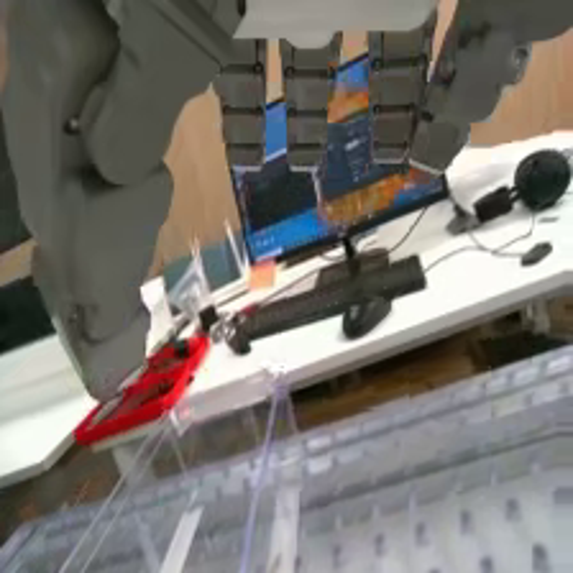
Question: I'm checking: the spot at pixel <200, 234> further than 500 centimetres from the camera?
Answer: No

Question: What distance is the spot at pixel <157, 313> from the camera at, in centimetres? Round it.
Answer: 121 centimetres

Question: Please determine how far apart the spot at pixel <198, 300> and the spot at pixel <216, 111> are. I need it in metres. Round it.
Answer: 1.85 metres

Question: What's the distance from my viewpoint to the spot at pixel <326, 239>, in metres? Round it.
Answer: 0.95 metres

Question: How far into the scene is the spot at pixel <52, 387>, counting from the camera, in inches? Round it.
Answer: 38 inches

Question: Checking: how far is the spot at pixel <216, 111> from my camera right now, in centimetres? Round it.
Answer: 261 centimetres

